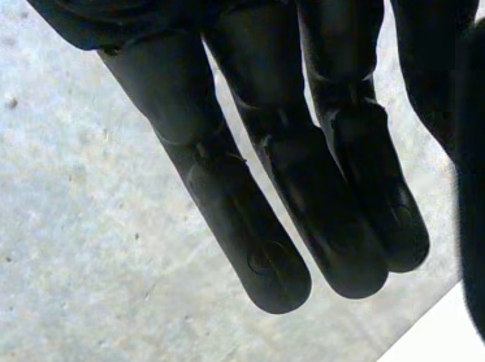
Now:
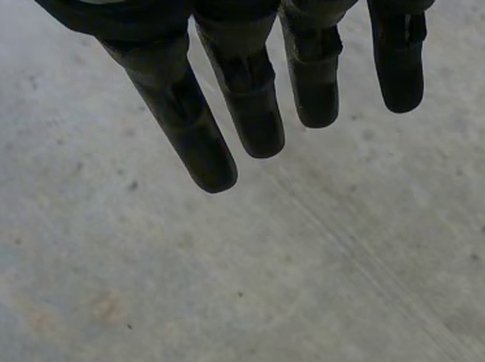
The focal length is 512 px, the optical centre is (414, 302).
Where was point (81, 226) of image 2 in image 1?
out of view
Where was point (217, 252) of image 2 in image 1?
[113, 189]
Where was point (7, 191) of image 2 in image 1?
out of view
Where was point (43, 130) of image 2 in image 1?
out of view
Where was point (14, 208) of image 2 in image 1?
out of view
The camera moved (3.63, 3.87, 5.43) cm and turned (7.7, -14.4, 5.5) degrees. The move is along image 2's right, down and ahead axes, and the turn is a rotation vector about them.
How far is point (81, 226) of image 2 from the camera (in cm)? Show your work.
In image 1: out of view, so can't triangulate
Estimated depth ≈ 56.3 cm
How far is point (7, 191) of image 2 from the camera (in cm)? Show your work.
In image 1: out of view, so can't triangulate
Estimated depth ≈ 55.1 cm
